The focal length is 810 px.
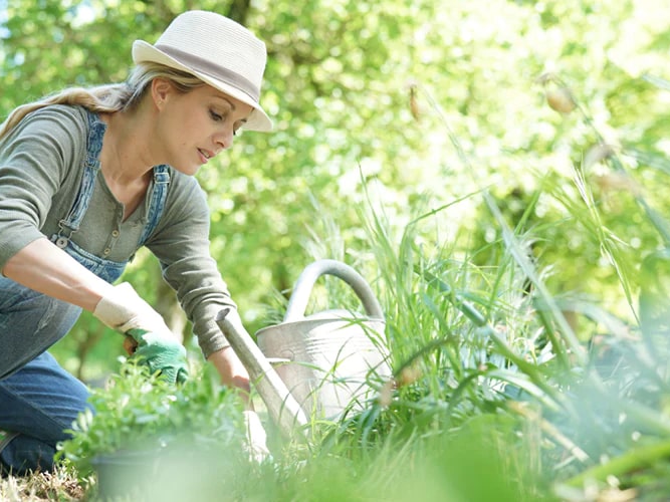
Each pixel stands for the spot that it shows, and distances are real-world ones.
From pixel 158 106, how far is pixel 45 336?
0.67 m

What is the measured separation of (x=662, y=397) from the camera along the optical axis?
3.56 feet

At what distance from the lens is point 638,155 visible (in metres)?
1.10

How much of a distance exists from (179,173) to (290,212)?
445cm

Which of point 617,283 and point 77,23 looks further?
point 617,283

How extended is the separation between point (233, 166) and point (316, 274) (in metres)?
4.77

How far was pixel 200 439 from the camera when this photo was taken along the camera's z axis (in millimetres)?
1295

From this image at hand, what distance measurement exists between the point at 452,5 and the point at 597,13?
199 cm

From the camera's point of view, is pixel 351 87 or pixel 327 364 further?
pixel 351 87

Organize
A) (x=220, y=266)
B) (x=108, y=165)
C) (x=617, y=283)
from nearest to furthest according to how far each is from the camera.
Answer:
(x=108, y=165), (x=220, y=266), (x=617, y=283)

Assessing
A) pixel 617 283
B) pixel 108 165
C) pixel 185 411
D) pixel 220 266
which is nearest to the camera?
pixel 185 411

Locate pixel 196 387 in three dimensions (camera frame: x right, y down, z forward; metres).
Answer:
(-0.23, 0.23, 1.33)

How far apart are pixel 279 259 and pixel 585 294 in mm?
6250

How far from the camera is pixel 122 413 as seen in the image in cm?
131

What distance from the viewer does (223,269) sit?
26.2 ft

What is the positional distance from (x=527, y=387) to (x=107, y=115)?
56.4 inches

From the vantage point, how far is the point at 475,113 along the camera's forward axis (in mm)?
7473

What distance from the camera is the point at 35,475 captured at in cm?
201

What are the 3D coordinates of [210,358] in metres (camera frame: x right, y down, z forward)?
(-0.33, 0.29, 2.14)

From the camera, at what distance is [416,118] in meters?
1.41

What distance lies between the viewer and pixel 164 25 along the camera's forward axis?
22.2ft

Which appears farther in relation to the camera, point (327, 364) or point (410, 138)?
point (410, 138)

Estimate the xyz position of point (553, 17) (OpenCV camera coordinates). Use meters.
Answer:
(2.07, -2.22, 7.86)
